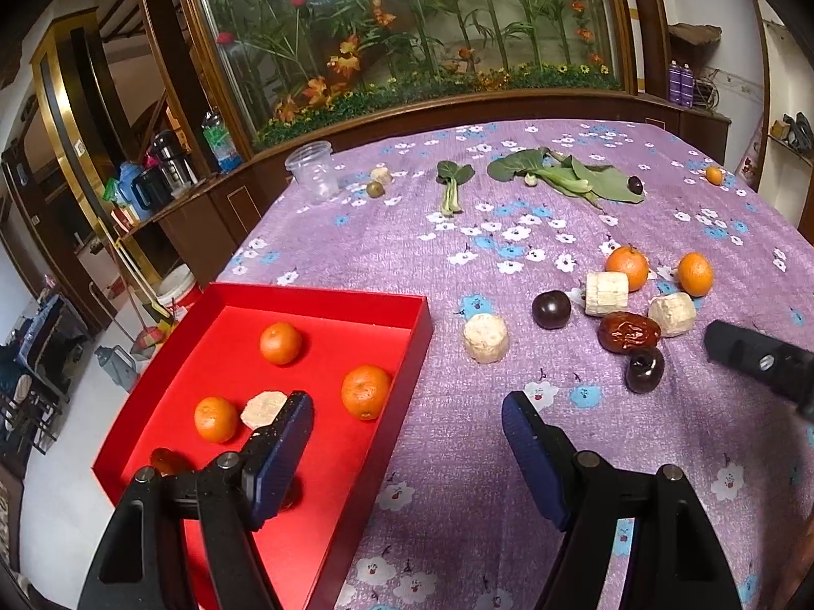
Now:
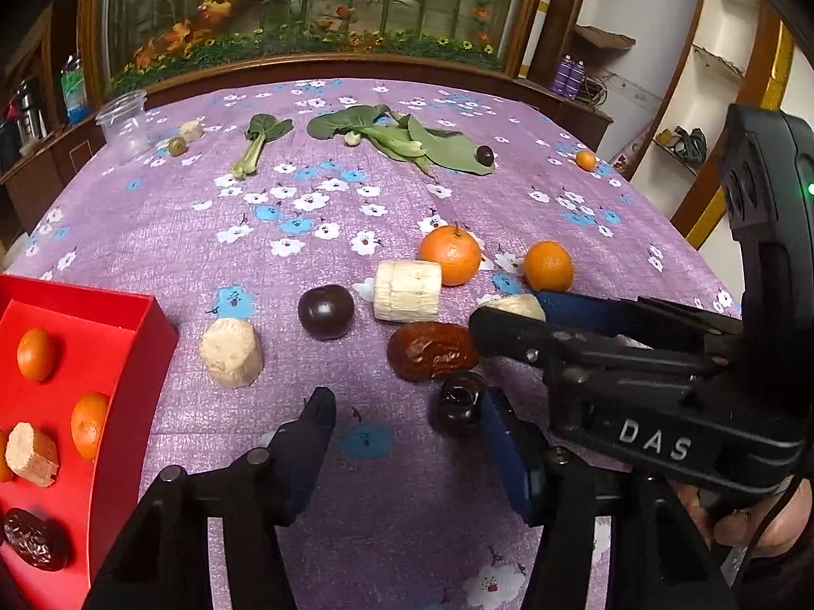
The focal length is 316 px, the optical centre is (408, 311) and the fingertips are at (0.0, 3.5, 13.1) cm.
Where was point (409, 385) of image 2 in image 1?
[611, 357]
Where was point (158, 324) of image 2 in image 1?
[425, 318]
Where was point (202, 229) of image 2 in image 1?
[432, 254]
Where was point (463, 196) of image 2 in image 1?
[627, 223]
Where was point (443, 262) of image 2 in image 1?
[626, 272]
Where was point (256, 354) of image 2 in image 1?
[506, 338]
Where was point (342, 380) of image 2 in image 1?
[566, 355]
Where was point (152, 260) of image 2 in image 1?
[392, 277]
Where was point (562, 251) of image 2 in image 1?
[704, 261]
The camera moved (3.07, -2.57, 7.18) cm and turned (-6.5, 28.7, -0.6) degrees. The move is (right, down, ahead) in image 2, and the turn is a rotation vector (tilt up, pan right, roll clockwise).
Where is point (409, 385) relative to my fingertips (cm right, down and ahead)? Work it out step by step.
Match in image 1: (611, 357)
Lens distortion: too large to triangulate
Depth ~ 14.5 cm
Right of the camera = (x - centre x) * depth / focal length = (409 - 408) * 14.5 / 316 = 0.0 cm
Down from the camera = (y - centre y) * depth / focal length = (385 - 311) * 14.5 / 316 = 3.4 cm
From the fingertips = (right, down, depth) - fingertips = (0.0, 3.4, 14.5) - (0.0, 3.5, 13.1) = (0.0, -0.1, 1.4) cm
Between the fingers? maybe
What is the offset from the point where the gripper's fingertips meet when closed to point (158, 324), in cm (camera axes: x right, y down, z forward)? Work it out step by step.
Match in image 1: (425, 318)
Lens distortion: too large to triangulate
Depth ~ 11.7 cm
Right of the camera ~ -12.1 cm
Down from the camera ~ 0.6 cm
From the fingertips = (right, down, depth) - fingertips = (-12.1, 0.6, 11.7) - (0.0, 3.5, 13.1) = (-12.1, -2.9, -1.4) cm
Between the fingers? no
